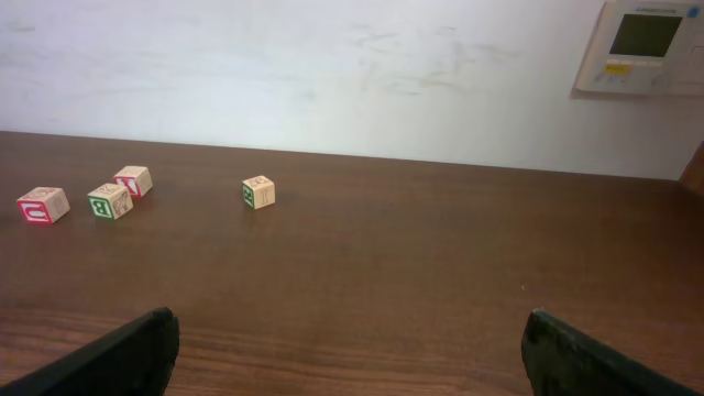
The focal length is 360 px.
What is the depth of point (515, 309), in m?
0.338
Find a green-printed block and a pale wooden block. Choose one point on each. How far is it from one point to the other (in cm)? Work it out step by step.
Green-printed block: at (101, 208), depth ≈ 41.6 cm
Pale wooden block: at (257, 186), depth ≈ 45.3 cm
Difference across the image ≈ 17.7 cm
Depth difference = 45.3 - 41.6 = 3.7 cm
Straight-line distance = sqrt(difference across the image^2 + depth difference^2) = sqrt(17.7^2 + 3.7^2) = 18.1 cm
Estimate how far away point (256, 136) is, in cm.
63.0
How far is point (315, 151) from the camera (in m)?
0.638
